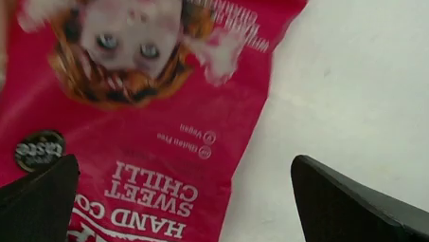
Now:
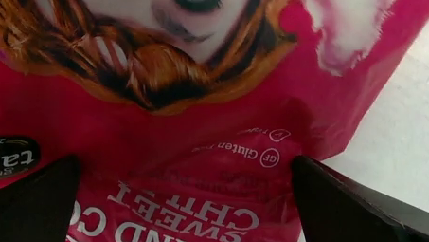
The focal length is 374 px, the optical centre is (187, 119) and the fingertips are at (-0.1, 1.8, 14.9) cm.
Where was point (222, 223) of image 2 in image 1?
[176, 194]
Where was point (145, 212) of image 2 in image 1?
[130, 194]
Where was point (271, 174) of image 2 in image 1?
[205, 162]
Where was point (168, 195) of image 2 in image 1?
[144, 178]
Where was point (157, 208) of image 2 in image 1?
[138, 189]
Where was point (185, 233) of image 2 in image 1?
[155, 208]
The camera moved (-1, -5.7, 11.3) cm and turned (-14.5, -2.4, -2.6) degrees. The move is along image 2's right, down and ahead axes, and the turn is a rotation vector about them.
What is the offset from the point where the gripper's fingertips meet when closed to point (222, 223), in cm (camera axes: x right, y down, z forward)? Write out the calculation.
Same point in image 1: (176, 194)
Lens distortion: small
Corrected for the turn = (176, 194) rotated by (14.5, 2.4, 2.6) degrees = (191, 98)
Shift in y = 98 - 223 = -125 px
Pixels from centre = 98 - 119 = -21 px
Depth = (focal length * move down - pixels from centre * move ahead) / shift = (374 * (-5.7) - (-21) * 11.3) / (-125) = (-2131.8 - (-237.3)) / (-125) = -1894.5 / (-125) = 15.2 cm
Right of the camera = (x - centre x) * depth / focal length = (222 - 187) * 15.2 / 374 = 1.4 cm
Down from the camera = (y - centre y) * depth / focal length = (223 - 119) * 15.2 / 374 = 4.2 cm
Offset = (right, down, depth) - fingertips = (1.4, 4.2, 15.2) - (-0.1, 1.8, 14.9) = (1.5, 2.4, 0.3) cm
Between the fingers? maybe
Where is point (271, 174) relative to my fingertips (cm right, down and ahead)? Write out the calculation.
Same point in image 1: (205, 162)
Lens distortion: small
Corrected for the turn = (205, 162) rotated by (14.5, 2.4, 2.6) degrees = (221, 68)
Shift in y = 68 - 174 = -106 px
Pixels from centre = 68 - 119 = -51 px
Depth = (focal length * move down - pixels from centre * move ahead) / shift = (374 * (-5.7) - (-51) * 11.3) / (-106) = (-2131.8 - (-576.3)) / (-106) = -1555.5 / (-106) = 14.7 cm
Right of the camera = (x - centre x) * depth / focal length = (271 - 187) * 14.7 / 374 = 3.3 cm
Down from the camera = (y - centre y) * depth / focal length = (174 - 119) * 14.7 / 374 = 2.2 cm
Offset = (right, down, depth) - fingertips = (3.3, 2.2, 14.7) - (-0.1, 1.8, 14.9) = (3.4, 0.4, -0.2) cm
Between the fingers? maybe
